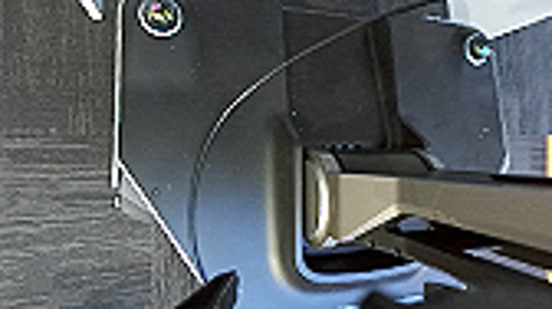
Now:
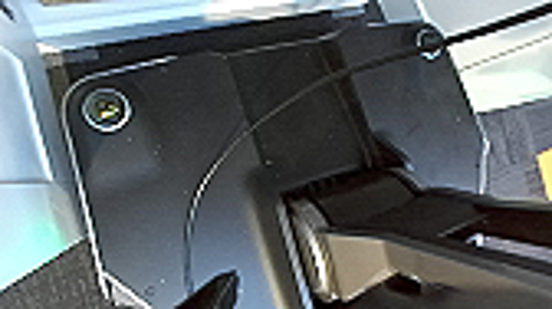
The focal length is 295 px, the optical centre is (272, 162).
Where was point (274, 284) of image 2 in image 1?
[271, 223]
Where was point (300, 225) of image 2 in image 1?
[313, 169]
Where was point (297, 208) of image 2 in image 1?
[315, 155]
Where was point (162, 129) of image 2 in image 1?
[206, 50]
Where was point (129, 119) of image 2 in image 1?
[178, 31]
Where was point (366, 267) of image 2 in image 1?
[373, 205]
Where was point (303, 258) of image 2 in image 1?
[307, 202]
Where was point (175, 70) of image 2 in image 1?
[232, 2]
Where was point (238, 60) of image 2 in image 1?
[290, 14]
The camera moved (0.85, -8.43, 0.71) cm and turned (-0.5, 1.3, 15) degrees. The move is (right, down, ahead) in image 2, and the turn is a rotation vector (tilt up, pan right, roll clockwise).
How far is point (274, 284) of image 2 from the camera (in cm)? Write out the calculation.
Same point in image 1: (271, 223)
Lens distortion: small
Without the rotation = (271, 223) rotated by (0.5, -1.3, -15) degrees = (280, 219)
Shift in y = 219 - 284 = -65 px
Pixels from centre = 219 - 162 = 57 px
Depth = (focal length × move down - pixels from centre × move ahead) / shift = (295 × (-8.43) - 57 × 0.71) / (-65) = (-2486.85 - 40.47) / (-65) = -2527.32 / (-65) = 38.9 cm
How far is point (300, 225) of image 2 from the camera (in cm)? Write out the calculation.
Same point in image 1: (313, 169)
Lens distortion: small
Without the rotation = (313, 169) rotated by (0.5, -1.3, -15) degrees = (306, 156)
Shift in y = 156 - 225 = -69 px
Pixels from centre = 156 - 162 = -6 px
Depth = (focal length × move down - pixels from centre × move ahead) / shift = (295 × (-8.43) - (-6) × 0.71) / (-69) = (-2486.85 - (-4.26)) / (-69) = -2482.59 / (-69) = 36.0 cm
